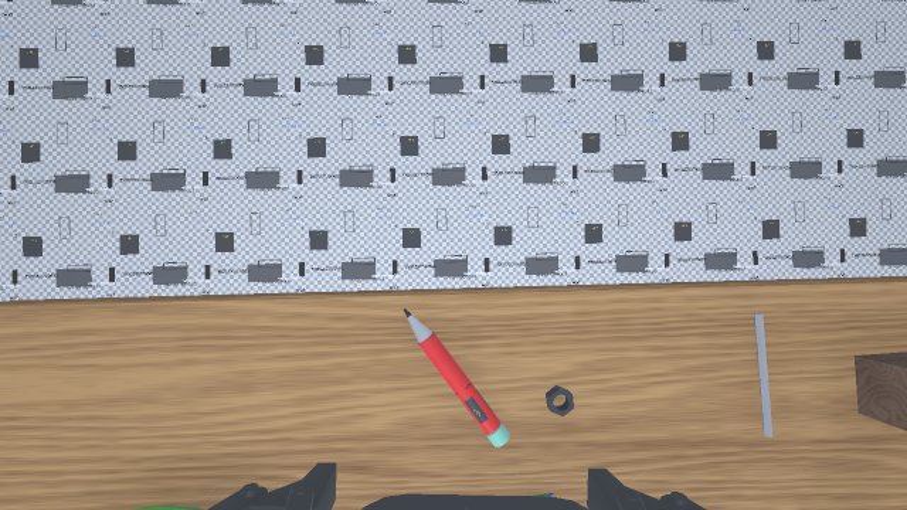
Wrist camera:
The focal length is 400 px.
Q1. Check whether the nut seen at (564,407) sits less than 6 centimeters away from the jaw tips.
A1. nope

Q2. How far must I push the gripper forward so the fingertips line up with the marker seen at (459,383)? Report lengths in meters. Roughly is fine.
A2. 0.11

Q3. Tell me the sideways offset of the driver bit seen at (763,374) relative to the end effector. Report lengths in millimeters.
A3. right by 211

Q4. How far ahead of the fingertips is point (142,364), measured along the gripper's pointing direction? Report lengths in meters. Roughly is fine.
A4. 0.13

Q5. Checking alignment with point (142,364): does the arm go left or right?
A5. left

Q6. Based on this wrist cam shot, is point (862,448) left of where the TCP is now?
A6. nope

